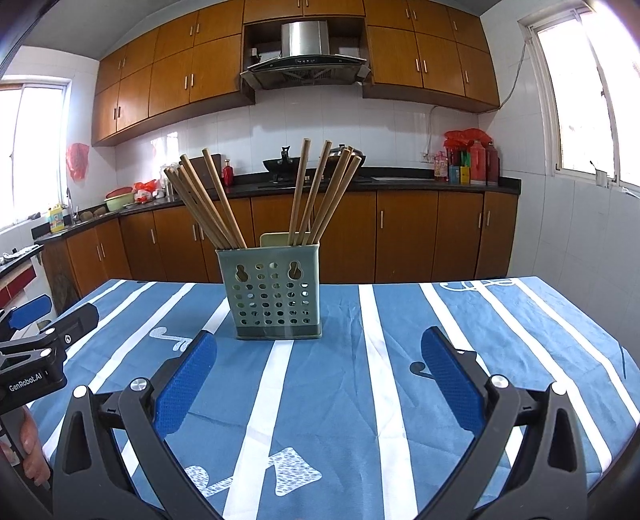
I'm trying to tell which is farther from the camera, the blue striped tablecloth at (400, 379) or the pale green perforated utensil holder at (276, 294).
The pale green perforated utensil holder is the farther one.
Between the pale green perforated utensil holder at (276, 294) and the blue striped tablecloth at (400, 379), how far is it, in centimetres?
Just about 19.3 cm.
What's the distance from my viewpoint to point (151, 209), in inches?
55.6 in.
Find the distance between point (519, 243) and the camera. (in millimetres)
It's about 1420 mm away.
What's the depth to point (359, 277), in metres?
1.592 m.
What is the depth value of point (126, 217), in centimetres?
Its depth is about 142.5 cm.
